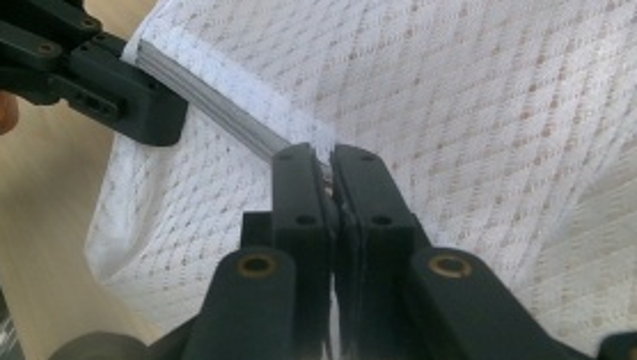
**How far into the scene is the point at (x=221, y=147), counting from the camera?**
The range from the camera to the point at (x=221, y=147) is 16.4 centimetres.

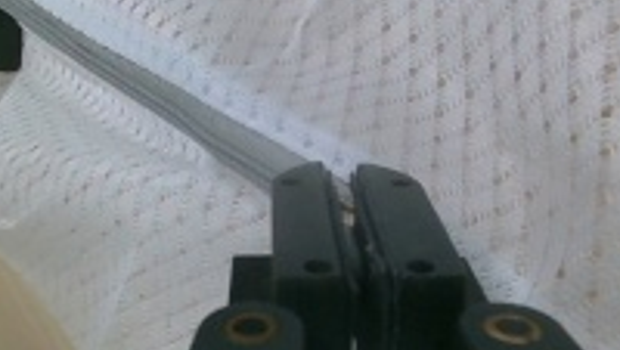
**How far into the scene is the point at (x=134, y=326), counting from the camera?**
The range from the camera to the point at (x=134, y=326) is 16.6 centimetres.

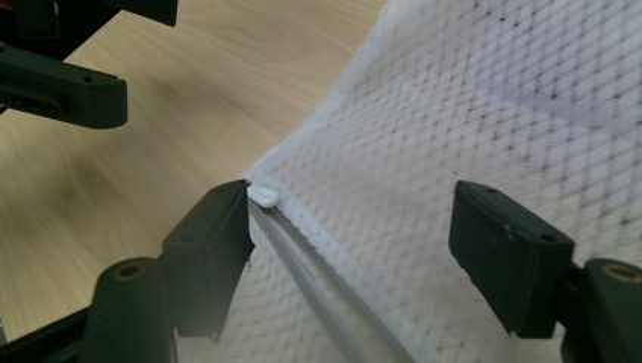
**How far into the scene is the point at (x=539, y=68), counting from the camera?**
The range from the camera to the point at (x=539, y=68) is 14.7 centimetres.

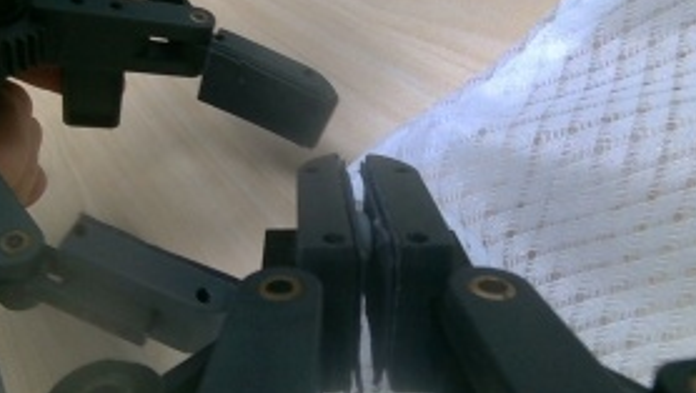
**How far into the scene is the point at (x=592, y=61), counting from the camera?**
The range from the camera to the point at (x=592, y=61) is 15.5 centimetres.

